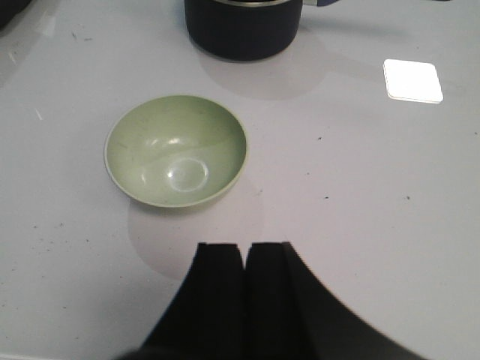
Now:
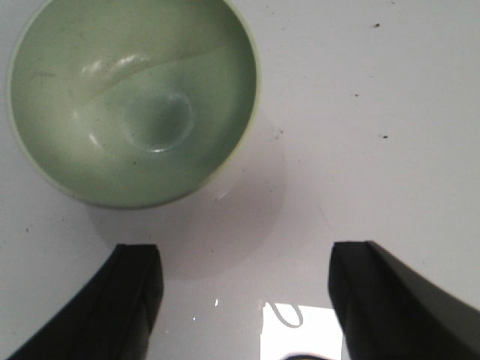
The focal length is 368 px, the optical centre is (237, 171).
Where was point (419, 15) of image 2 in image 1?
[346, 134]
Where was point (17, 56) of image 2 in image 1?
[114, 130]
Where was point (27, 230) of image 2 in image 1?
[89, 239]
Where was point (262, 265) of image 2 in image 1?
hidden
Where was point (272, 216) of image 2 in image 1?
[253, 240]
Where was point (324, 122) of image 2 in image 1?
[288, 187]
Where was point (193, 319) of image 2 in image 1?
hidden
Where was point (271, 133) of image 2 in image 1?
[254, 191]
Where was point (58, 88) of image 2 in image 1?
[128, 153]
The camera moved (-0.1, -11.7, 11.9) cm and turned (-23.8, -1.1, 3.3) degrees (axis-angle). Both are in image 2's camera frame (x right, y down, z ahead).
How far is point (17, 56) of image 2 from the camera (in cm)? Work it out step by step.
Match in image 1: (114, 130)
Lens distortion: small
With the camera's turn undone = (114, 130) rotated by (23.8, 1.1, -3.3) degrees = (98, -33)
Parallax in y = -33 - 56 = -89 px
Pixels from centre = -33 - 171 = -204 px
Depth = (focal length * move down - pixels from centre * move ahead) / parallax = (368 * (-11.7) - (-204) * 11.9) / (-89) = (-4305.6 - (-2427.6)) / (-89) = -1878 / (-89) = 21.1 cm
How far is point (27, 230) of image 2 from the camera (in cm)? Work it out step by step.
Match in image 1: (89, 239)
Lens distortion: small
With the camera's turn undone = (89, 239) rotated by (23.8, 1.1, -3.3) degrees = (96, 92)
Parallax in y = 92 - 230 = -138 px
Pixels from centre = 92 - 171 = -79 px
Depth = (focal length * move down - pixels from centre * move ahead) / parallax = (368 * (-11.7) - (-79) * 11.9) / (-138) = (-4305.6 - (-940.1)) / (-138) = -3365.5 / (-138) = 24.4 cm
